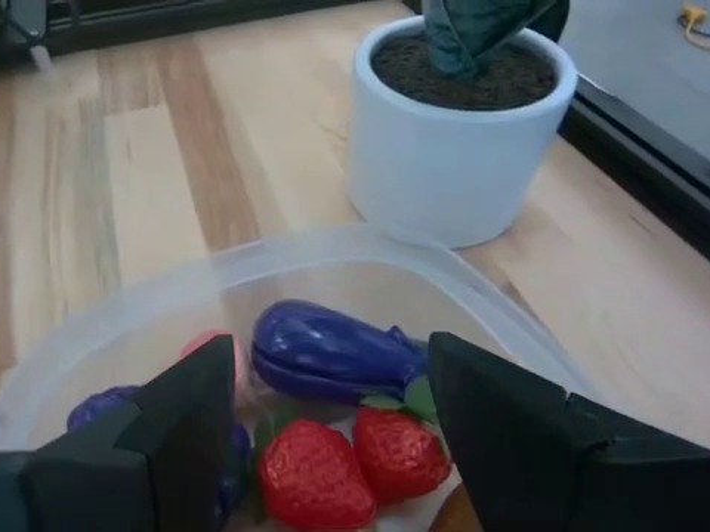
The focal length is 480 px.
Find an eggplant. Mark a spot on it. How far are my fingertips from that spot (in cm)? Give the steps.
Where the fingertips would meet: at (334, 351), depth ≈ 10.9 cm
Eggplant: at (333, 352), depth ≈ 16.0 cm
Forward = object depth - fingertip depth = 16.0 - 10.9 = 5.1 cm
Right of the fingertips ≈ 0.4 cm
Down from the fingertips ≈ 0.9 cm
Distance = √(forward² + right² + down²) = √(5.1² + 0.4² + 0.9²) = 5.2 cm
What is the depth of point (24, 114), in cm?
32.7
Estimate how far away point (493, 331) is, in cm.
20.5
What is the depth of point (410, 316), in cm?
21.1
